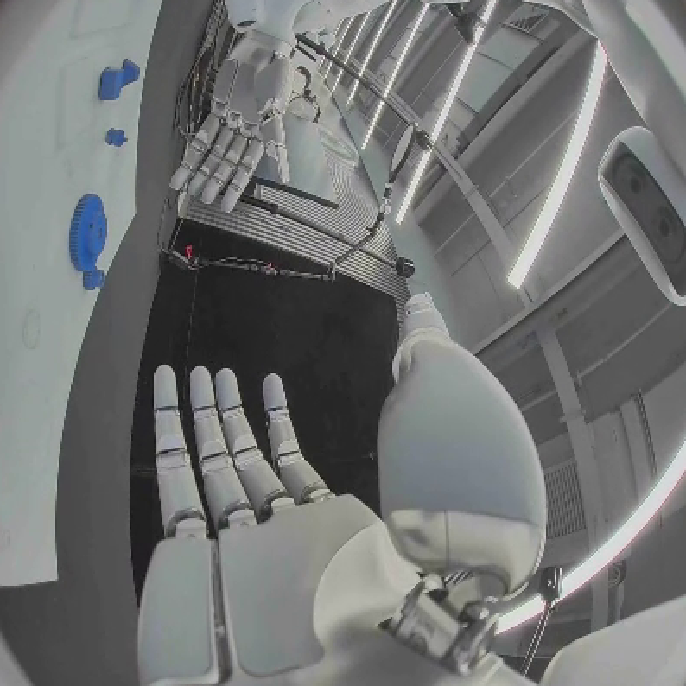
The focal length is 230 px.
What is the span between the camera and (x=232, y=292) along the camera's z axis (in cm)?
94.8

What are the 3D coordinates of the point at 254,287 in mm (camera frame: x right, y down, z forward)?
(-403, -206, 1018)

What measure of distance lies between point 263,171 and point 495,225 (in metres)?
2.158

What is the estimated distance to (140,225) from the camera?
0.301 meters

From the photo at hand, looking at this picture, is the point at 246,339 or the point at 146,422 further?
the point at 246,339

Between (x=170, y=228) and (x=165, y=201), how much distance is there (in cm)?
14.9

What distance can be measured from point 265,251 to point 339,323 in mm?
488

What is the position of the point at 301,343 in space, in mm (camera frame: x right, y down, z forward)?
(-195, 0, 1087)

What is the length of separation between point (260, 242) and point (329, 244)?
419 mm

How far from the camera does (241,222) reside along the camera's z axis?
3.300 feet

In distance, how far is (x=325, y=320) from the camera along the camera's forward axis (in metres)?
1.205

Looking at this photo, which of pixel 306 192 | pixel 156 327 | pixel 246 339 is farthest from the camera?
pixel 246 339

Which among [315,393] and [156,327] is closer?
[156,327]

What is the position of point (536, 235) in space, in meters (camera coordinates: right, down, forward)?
(1.310, -0.605, 1.210)

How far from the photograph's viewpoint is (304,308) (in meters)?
1.149

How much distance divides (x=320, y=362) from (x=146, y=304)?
0.793m

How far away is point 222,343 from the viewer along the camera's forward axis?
873mm

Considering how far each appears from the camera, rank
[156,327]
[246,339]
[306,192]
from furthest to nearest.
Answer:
1. [246,339]
2. [156,327]
3. [306,192]

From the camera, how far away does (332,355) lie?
1176 mm

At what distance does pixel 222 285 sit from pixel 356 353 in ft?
2.415

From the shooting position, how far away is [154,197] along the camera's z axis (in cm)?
34.2

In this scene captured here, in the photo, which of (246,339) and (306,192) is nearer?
(306,192)

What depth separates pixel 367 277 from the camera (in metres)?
1.665
